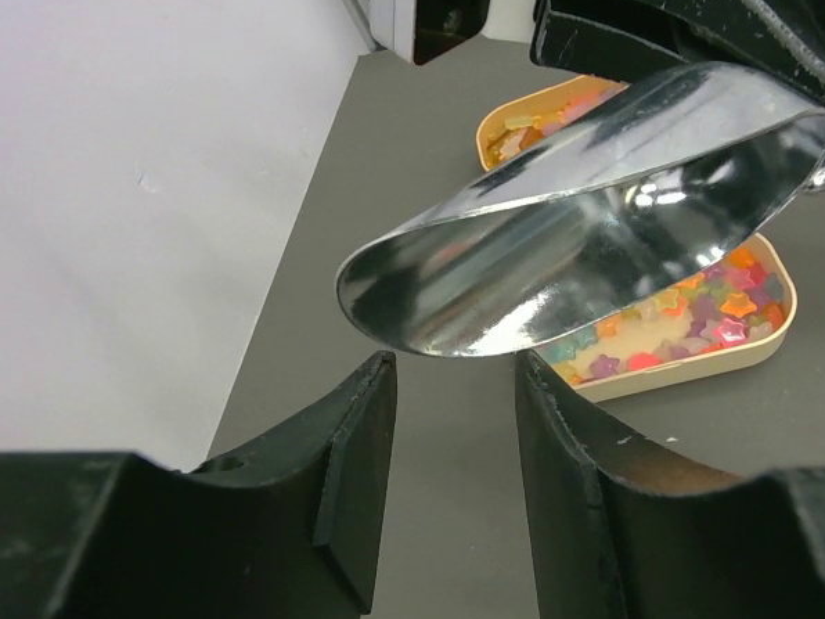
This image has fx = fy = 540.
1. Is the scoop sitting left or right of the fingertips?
With the gripper as reference, the scoop sits to the right.
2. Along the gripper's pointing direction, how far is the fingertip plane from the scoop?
Ignoring sideways offset, the scoop is ahead of the fingertips along the tool axis by 0.021 metres.
